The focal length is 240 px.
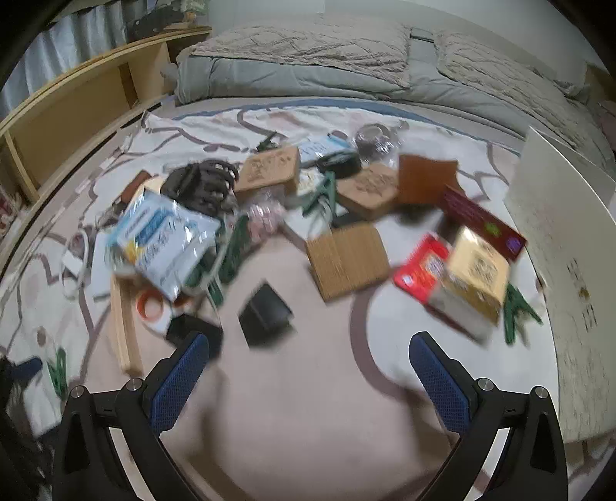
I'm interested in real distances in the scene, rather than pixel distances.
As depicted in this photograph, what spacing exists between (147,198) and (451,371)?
243 mm

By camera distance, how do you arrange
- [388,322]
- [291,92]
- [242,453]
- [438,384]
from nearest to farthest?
[438,384] → [242,453] → [388,322] → [291,92]

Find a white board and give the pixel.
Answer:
(570, 270)

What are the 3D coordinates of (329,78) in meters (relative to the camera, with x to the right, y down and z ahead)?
(0.053, -0.504, 0.497)

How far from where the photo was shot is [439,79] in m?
0.45

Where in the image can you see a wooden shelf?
(77,104)

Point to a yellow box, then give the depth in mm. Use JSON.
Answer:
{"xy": [476, 278], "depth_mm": 132}

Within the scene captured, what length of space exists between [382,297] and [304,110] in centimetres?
31.7

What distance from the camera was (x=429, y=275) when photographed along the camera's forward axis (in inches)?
6.43

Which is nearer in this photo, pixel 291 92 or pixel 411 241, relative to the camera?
pixel 411 241

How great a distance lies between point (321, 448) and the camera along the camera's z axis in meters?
0.10

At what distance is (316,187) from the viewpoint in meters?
0.22

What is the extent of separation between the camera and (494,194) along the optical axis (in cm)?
23.6

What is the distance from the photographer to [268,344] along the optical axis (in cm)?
14.2

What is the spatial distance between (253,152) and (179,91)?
54.8cm

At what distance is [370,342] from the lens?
14.0 centimetres

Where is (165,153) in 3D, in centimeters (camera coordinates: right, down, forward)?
(-24.5, -19.0, 31.7)

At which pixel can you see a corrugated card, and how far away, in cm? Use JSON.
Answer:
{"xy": [347, 260], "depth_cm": 16.1}

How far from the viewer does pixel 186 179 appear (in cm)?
17.9

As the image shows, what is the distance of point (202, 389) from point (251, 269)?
0.316ft

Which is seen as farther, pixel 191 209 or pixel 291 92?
pixel 291 92

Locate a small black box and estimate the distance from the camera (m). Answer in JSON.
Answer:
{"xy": [266, 314], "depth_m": 0.134}
